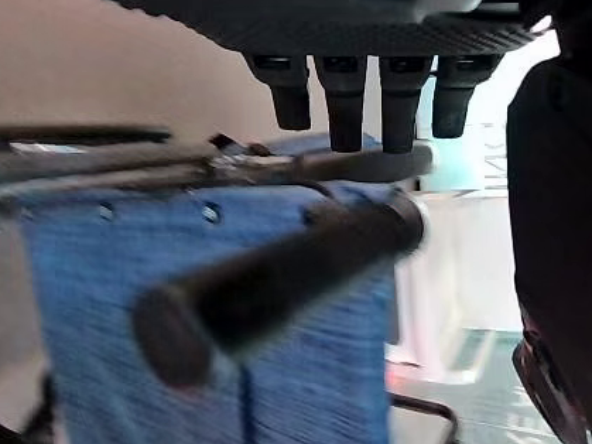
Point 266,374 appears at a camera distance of 11.1 inches.
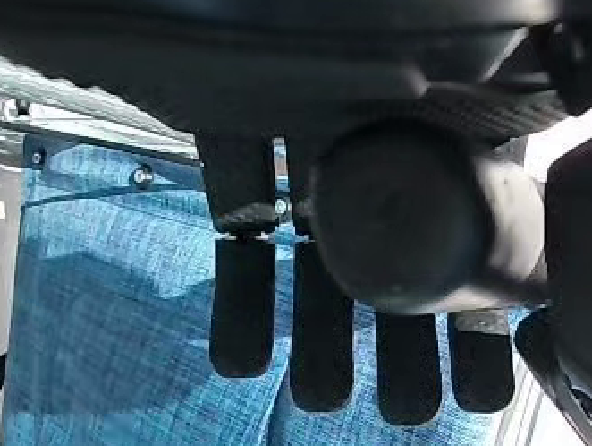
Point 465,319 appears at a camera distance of 5.2 inches.
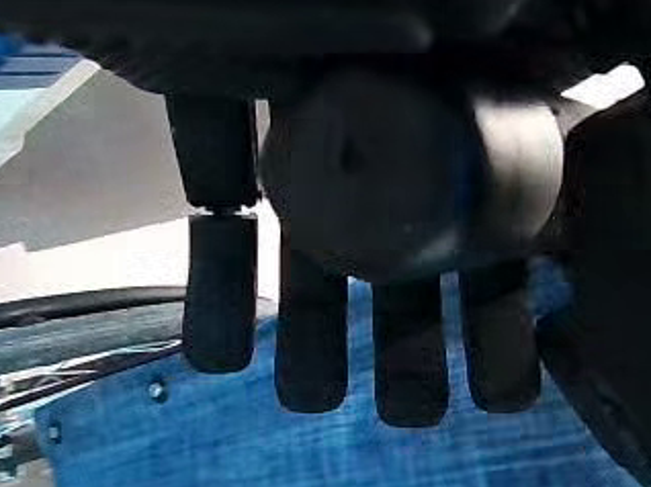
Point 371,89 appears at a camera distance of 2.7 inches.
